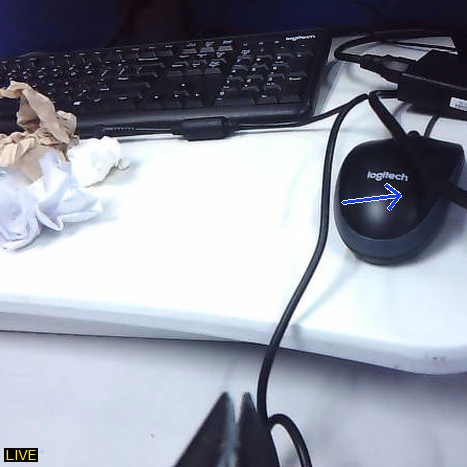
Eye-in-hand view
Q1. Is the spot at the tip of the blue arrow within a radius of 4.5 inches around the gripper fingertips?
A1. No.

